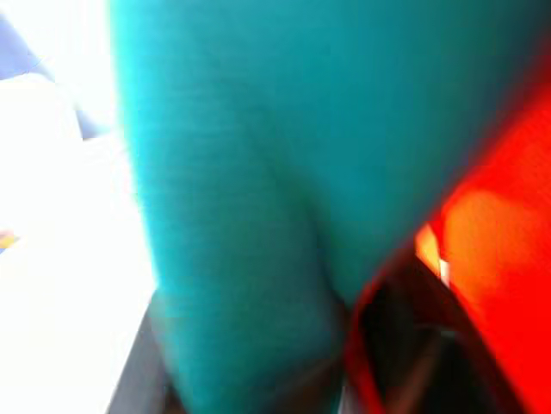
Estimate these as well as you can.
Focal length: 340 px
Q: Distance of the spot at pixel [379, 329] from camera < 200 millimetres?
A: Yep
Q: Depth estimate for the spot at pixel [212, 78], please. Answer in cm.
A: Around 6 centimetres.
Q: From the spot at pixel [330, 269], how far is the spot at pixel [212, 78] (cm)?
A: Looks like 4 centimetres.
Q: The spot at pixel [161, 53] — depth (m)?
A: 0.06 metres, roughly.
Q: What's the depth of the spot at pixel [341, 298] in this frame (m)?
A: Estimated at 0.06 metres.
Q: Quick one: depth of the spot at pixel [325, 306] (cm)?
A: It's about 6 centimetres away.
